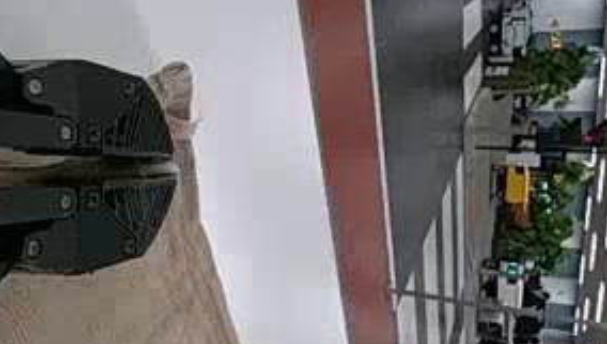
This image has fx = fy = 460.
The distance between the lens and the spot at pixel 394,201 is 3.6 metres.
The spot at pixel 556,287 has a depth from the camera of 12.6 metres.
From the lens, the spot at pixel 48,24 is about 0.2 metres away.
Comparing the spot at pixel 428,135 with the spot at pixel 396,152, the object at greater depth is the spot at pixel 428,135.
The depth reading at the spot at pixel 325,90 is 2.4 metres.
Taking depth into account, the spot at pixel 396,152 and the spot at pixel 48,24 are 3.6 metres apart.
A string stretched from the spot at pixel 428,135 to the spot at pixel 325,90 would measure 2.4 metres.
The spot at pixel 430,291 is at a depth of 5.0 metres.
